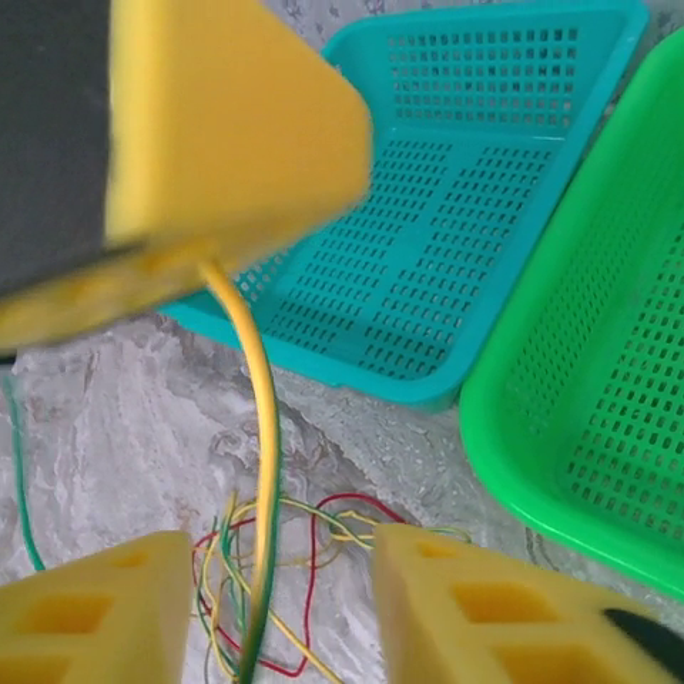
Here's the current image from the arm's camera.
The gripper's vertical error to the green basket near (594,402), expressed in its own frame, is 11.1 centimeters down.
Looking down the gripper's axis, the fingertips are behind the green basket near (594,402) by 22.9 centimeters.
